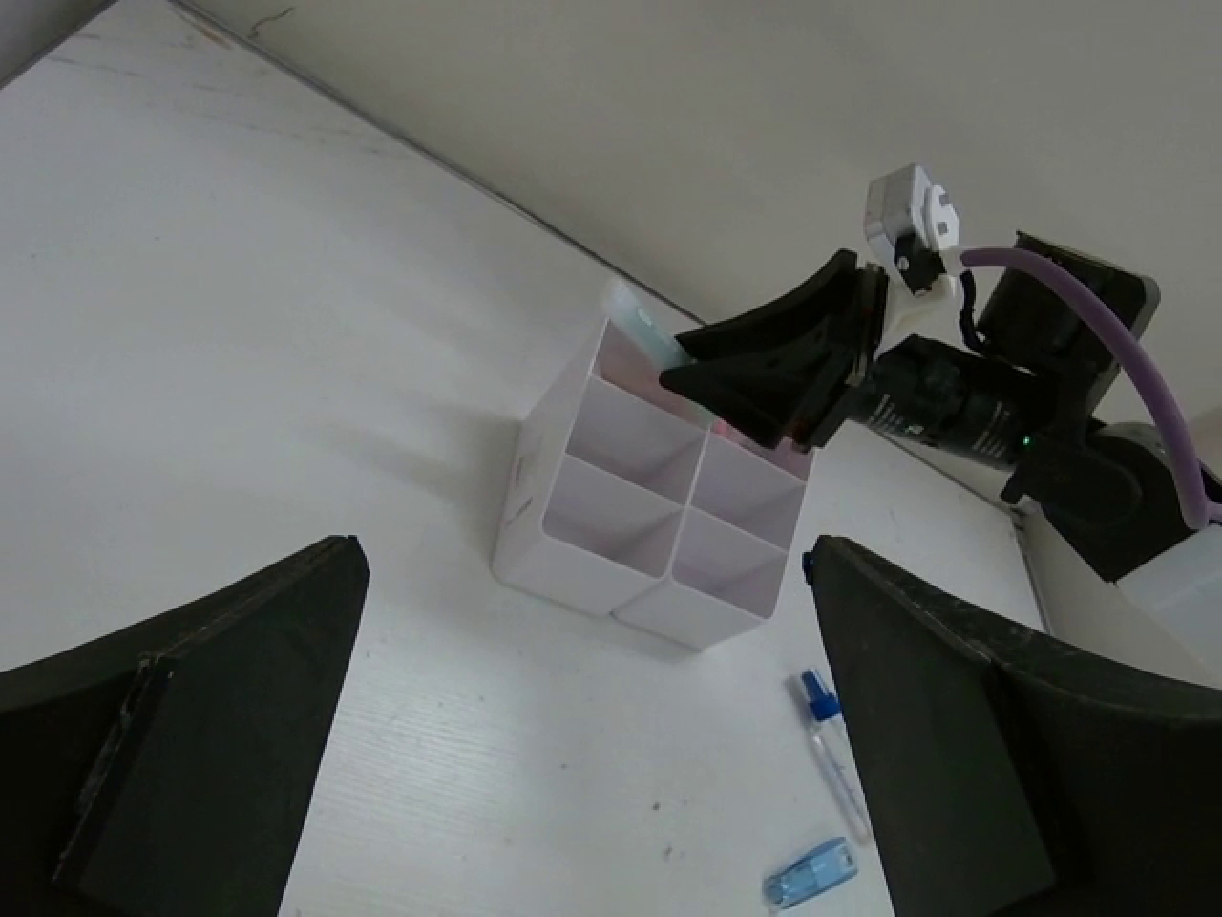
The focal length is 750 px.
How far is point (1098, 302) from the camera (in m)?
0.319
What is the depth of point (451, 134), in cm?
68.3
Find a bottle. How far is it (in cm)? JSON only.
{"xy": [829, 740], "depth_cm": 59.5}
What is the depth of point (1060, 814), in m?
0.068
